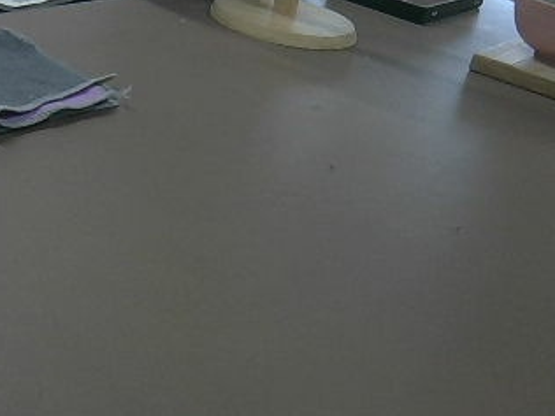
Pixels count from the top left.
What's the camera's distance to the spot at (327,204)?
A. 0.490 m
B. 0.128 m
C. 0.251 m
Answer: A
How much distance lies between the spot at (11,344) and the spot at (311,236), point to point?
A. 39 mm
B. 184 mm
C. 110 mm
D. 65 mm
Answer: B
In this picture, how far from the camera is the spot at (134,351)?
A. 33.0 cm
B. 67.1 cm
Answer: A
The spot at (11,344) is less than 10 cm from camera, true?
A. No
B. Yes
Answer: A
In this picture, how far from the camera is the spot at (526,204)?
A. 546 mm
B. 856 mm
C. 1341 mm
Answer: A
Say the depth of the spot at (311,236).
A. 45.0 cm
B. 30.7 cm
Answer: A
